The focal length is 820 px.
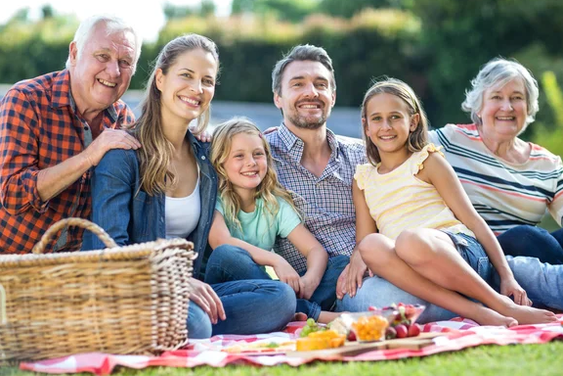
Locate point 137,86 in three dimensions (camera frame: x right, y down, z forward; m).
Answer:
(-3.32, -2.33, 18.79)

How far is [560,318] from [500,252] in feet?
1.59

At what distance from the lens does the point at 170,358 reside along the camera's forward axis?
331 centimetres

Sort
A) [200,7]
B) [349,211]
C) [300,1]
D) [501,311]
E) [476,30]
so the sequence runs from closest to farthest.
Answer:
[501,311] → [349,211] → [476,30] → [200,7] → [300,1]

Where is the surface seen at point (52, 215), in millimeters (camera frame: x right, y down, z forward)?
(-1217, 148, 4335)

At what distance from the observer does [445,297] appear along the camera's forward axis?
415 centimetres

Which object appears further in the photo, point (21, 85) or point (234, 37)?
point (234, 37)

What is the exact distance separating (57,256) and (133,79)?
15707 millimetres

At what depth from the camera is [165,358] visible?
3299mm

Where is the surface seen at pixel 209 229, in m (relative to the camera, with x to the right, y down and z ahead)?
(-0.39, 0.23, 4.43)

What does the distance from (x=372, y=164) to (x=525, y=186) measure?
101 cm

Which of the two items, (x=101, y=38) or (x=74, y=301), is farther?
(x=101, y=38)

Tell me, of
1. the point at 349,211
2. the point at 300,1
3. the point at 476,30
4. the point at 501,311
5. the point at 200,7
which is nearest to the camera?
the point at 501,311

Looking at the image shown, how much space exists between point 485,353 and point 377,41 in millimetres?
15633

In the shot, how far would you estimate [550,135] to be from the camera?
45.8 feet

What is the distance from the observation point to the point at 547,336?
11.5 ft

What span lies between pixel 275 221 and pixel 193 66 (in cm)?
100

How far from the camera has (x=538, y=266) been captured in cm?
452

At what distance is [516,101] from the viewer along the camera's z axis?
5153mm

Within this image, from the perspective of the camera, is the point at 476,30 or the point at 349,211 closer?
the point at 349,211

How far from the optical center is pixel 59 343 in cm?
336

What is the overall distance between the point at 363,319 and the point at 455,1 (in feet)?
55.7

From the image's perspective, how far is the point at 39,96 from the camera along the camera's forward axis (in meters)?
4.35
